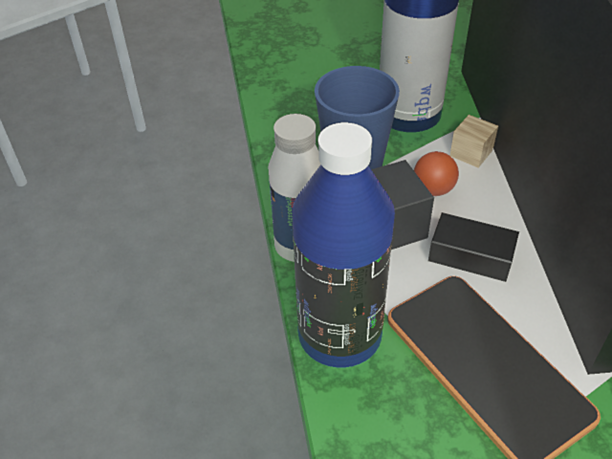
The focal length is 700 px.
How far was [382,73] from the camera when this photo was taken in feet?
1.977

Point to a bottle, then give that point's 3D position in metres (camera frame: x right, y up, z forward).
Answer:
(342,251), at (0.022, -0.013, 0.416)

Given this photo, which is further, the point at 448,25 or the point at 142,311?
the point at 142,311

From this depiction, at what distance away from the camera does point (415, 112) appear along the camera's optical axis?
674 millimetres

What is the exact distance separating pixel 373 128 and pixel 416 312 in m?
0.156

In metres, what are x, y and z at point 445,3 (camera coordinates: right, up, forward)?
(0.119, 0.193, 0.594)

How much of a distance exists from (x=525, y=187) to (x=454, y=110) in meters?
0.152

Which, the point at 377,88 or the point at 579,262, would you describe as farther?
the point at 377,88

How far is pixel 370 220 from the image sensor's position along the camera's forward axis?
0.413 m

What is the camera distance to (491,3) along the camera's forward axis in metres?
0.645

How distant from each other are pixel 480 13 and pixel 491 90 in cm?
7.8

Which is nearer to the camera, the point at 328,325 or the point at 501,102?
the point at 328,325

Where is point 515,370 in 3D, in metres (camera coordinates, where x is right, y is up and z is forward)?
(0.149, -0.100, 0.496)

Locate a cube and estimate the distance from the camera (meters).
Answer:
(473, 141), 0.637 meters

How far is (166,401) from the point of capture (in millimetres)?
1487

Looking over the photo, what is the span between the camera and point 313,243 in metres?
0.420

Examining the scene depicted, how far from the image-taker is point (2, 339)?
160.3cm

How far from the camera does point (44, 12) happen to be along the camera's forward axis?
5.583ft

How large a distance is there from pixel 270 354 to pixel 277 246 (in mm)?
1019
